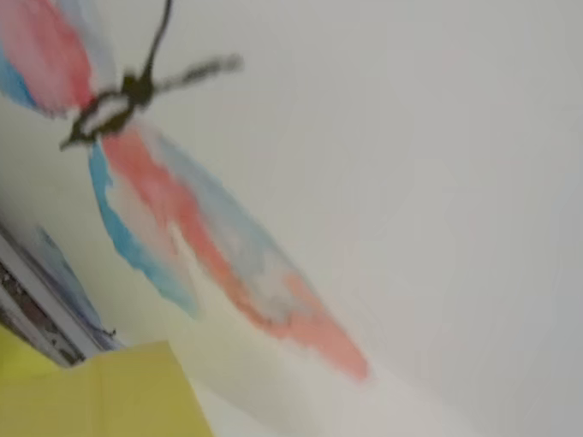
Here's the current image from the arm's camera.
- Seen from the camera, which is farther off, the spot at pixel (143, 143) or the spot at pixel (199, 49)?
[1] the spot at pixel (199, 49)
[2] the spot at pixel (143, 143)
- 2
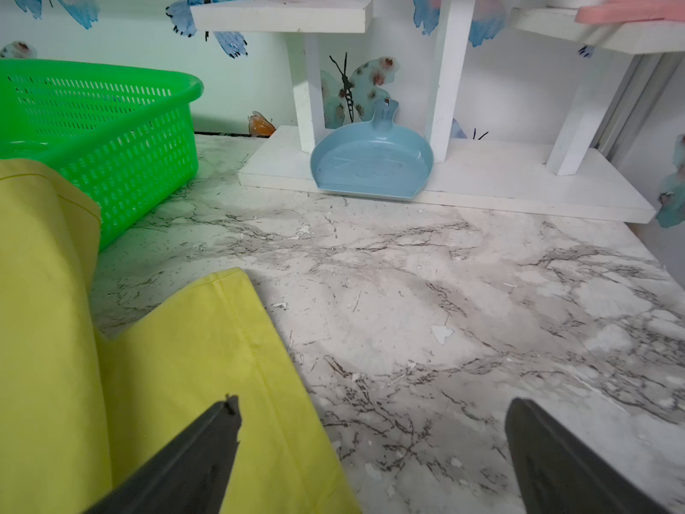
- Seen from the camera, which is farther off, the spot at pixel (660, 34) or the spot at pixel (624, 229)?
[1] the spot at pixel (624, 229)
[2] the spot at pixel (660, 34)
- 1
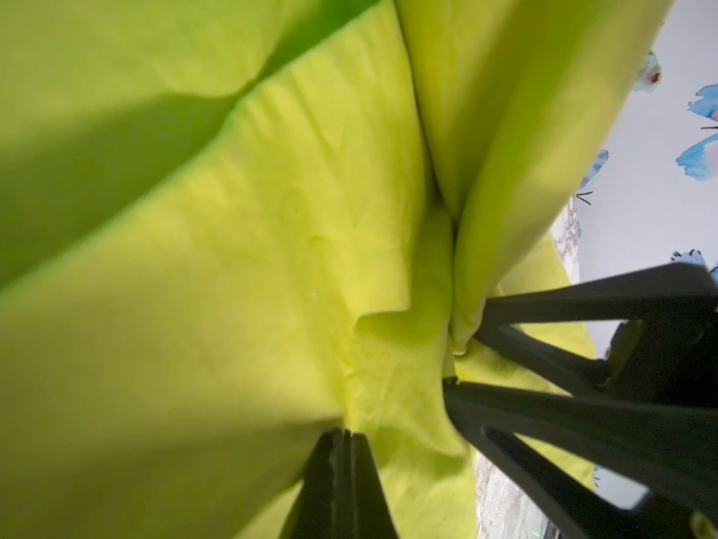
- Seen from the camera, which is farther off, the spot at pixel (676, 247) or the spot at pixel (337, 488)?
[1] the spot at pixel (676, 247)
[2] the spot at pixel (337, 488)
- 1
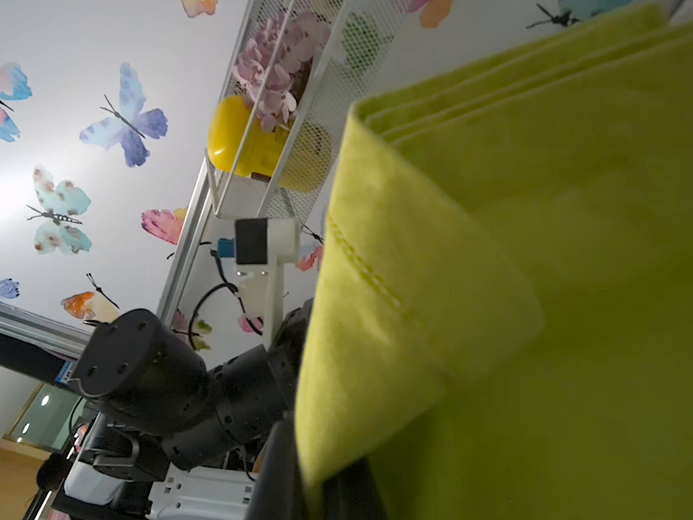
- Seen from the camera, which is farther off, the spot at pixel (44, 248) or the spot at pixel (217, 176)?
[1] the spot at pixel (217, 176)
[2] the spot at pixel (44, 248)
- 2
